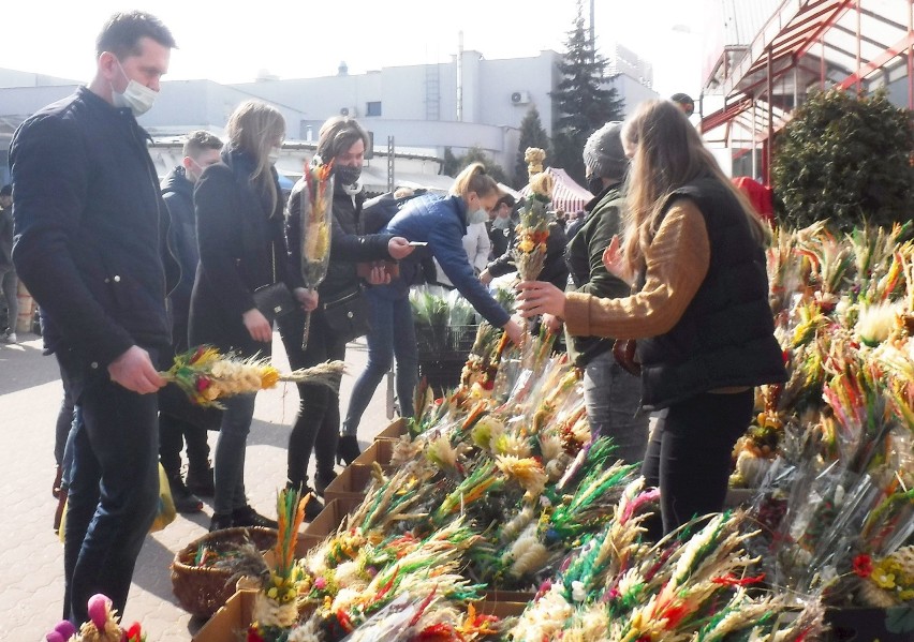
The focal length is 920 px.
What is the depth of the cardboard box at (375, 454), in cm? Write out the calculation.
Edges: (351, 465), (395, 440)
Real size ≈ 22.4 cm
Size in pixels = √((395 - 351)² + (465 - 440)²) = 51 px
Distance from the camera = focal length · real size / size in pixels = 920 · 22.4 / 51 = 404.1 cm
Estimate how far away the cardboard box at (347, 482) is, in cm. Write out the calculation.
Edges: (324, 500), (372, 465)
Real size ≈ 24.0 cm
Size in pixels = √((372 - 324)² + (500 - 465)²) = 59 px
Distance from the camera = focal length · real size / size in pixels = 920 · 24.0 / 59 = 374.2 cm
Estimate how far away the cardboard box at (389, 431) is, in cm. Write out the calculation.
Edges: (376, 440), (406, 419)
Real size ≈ 17.4 cm
Size in pixels = √((406 - 376)² + (440 - 419)²) = 37 px
Distance from the camera = focal length · real size / size in pixels = 920 · 17.4 / 37 = 432.6 cm
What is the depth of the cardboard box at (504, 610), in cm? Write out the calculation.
Edges: (476, 608), (524, 609)
Real size ≈ 12.9 cm
Size in pixels = √((524 - 476)² + (609 - 608)²) = 48 px
Distance from the camera = focal length · real size / size in pixels = 920 · 12.9 / 48 = 247.2 cm
